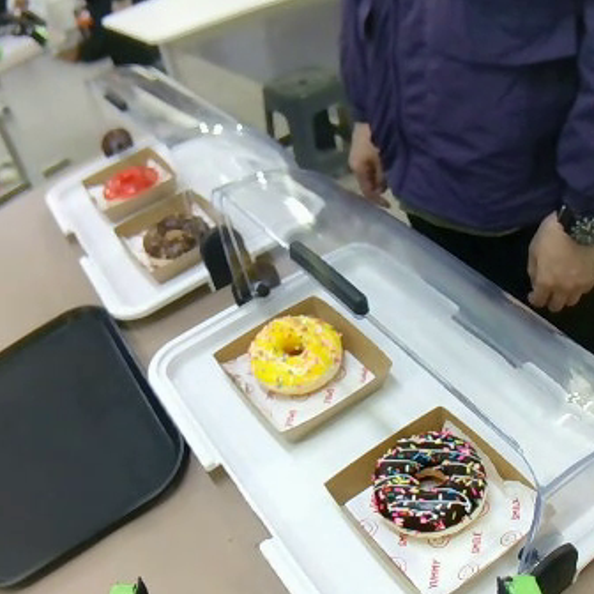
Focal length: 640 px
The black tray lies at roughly 25.3 in from the camera.
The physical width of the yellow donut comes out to 3.6 in.
